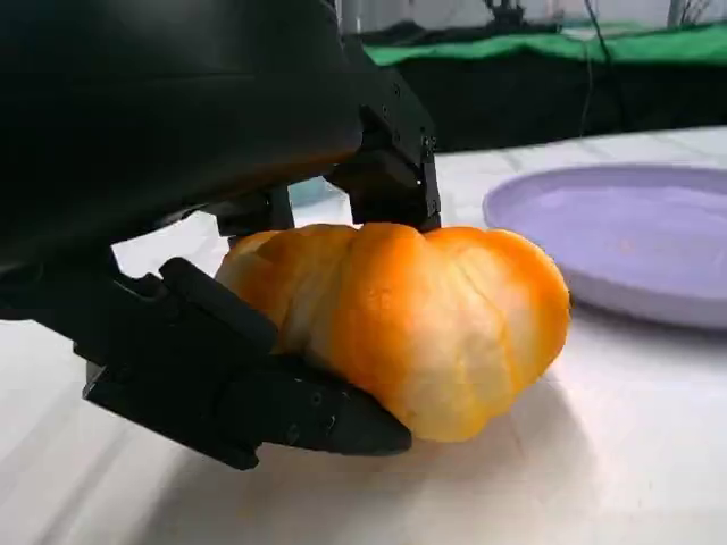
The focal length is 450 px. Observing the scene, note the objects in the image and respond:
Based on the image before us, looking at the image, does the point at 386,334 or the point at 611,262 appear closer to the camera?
the point at 386,334

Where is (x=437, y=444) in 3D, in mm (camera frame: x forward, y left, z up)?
(152, -23, -58)

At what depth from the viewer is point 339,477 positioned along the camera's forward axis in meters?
0.14

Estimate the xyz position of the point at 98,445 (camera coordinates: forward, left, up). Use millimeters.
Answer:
(162, 99, -63)

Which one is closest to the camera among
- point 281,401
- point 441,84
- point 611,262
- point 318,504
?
point 281,401

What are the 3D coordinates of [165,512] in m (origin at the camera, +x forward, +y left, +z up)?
(0.135, 0.062, -0.073)

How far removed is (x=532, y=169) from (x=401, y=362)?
0.40 metres

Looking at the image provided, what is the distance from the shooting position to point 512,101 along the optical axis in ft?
2.62

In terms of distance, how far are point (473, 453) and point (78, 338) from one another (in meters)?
0.12

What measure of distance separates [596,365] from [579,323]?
3.1cm

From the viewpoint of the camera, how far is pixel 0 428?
0.17 metres

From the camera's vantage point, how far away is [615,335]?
0.20 metres

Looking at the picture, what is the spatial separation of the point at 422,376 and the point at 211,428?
4.8 cm

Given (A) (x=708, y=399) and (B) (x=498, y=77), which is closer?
(A) (x=708, y=399)

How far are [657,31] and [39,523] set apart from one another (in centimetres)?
105.9

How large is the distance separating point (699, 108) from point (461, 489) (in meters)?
0.99

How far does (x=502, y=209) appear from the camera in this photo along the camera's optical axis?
295 millimetres

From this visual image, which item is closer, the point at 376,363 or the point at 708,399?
the point at 376,363

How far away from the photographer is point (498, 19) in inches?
50.93

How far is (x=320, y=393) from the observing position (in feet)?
0.32

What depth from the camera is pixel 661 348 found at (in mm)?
185

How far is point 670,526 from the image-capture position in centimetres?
12.0

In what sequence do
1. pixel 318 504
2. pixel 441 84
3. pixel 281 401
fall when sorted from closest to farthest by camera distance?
pixel 281 401, pixel 318 504, pixel 441 84
